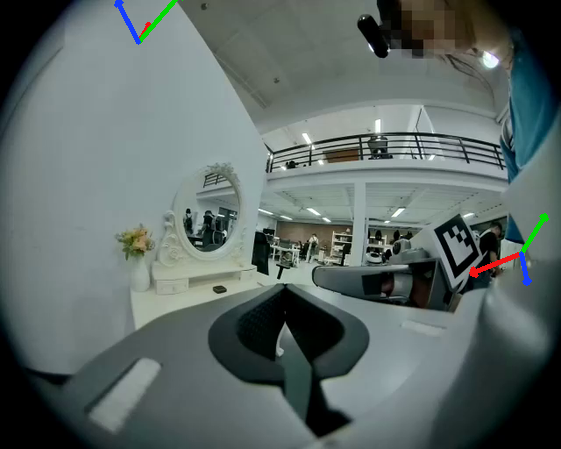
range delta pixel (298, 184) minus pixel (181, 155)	253 centimeters
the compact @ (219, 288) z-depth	69 centimeters
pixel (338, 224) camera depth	585 centimeters
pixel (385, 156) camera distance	228 centimeters
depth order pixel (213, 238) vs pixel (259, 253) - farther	Pixel (259, 253)
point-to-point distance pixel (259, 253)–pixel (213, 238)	107 centimeters
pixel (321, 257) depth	592 centimeters
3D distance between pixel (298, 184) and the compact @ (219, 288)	290 centimeters
